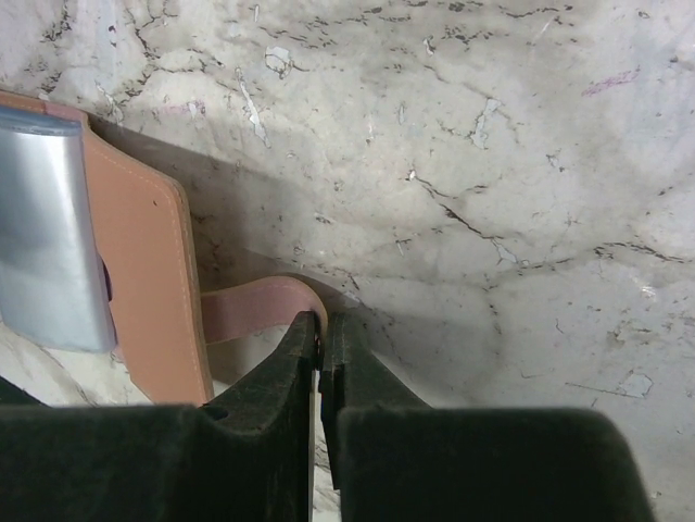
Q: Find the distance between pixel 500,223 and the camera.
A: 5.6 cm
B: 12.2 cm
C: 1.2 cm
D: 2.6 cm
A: B: 12.2 cm
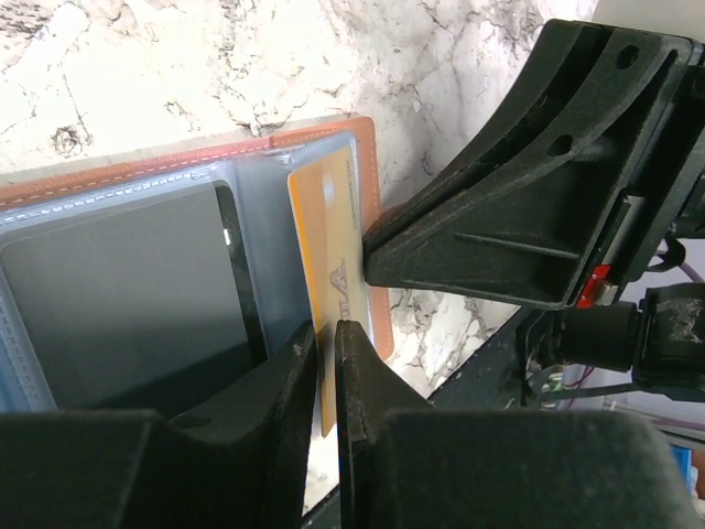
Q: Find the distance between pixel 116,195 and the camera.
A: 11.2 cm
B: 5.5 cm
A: A: 11.2 cm
